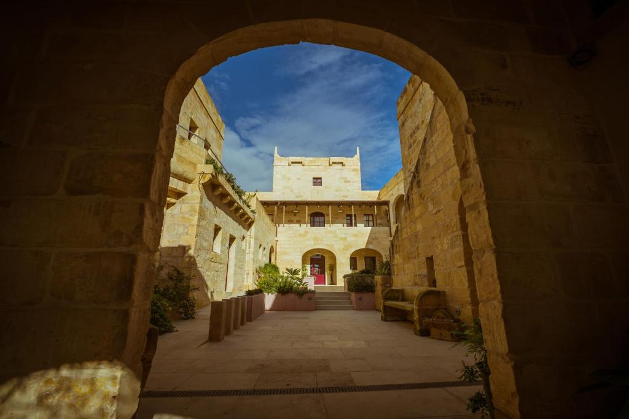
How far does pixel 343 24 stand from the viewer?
1.95 metres

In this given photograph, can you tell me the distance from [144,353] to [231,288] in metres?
8.48

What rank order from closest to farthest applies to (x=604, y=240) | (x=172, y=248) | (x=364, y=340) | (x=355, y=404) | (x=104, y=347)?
(x=104, y=347) → (x=604, y=240) → (x=355, y=404) → (x=364, y=340) → (x=172, y=248)

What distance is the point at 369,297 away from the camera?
8.37m

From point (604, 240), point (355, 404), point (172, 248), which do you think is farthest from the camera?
point (172, 248)

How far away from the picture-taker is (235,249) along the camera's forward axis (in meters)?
10.3

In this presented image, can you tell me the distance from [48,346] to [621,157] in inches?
145

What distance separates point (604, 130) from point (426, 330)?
3.67 m

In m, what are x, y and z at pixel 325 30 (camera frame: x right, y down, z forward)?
(0.09, -1.38, 2.03)

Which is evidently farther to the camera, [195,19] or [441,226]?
[441,226]

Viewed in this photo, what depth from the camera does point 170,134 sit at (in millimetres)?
1813

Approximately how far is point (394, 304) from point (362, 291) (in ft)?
10.3

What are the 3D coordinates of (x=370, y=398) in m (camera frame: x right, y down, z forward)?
(0.45, 1.51, 2.10)

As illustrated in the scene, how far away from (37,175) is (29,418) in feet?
4.20

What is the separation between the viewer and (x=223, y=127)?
12695 mm

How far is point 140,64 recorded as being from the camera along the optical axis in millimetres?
1783

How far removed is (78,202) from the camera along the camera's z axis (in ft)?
5.03

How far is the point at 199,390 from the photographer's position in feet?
7.45

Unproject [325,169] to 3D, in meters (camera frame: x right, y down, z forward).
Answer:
(0.96, -3.64, 23.64)

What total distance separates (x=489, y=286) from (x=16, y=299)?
2.65 meters

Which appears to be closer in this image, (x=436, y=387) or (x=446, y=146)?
(x=436, y=387)

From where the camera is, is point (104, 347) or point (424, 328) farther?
point (424, 328)

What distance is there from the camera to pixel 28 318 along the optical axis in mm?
1377
